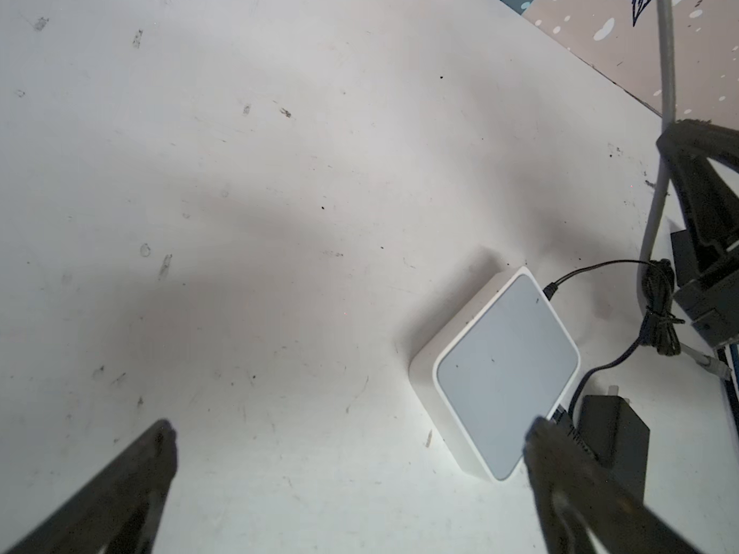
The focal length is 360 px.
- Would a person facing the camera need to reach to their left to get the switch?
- Yes
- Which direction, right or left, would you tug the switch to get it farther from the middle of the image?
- Right
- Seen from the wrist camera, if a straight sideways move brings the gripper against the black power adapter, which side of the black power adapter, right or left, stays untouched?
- Right
